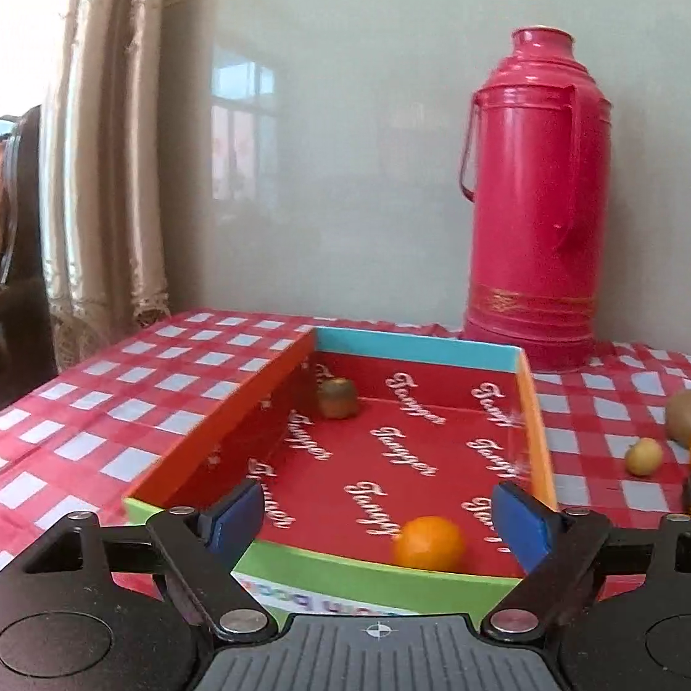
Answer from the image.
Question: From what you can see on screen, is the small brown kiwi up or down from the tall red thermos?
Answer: Down.

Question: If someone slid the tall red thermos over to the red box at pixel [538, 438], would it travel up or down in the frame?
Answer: Down.

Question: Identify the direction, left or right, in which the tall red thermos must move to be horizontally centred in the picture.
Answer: Left.

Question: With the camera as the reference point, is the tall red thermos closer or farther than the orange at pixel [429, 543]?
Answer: Farther.

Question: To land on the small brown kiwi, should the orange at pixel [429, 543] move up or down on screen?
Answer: Up.

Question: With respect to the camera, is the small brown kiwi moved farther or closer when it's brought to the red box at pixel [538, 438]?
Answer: Closer.

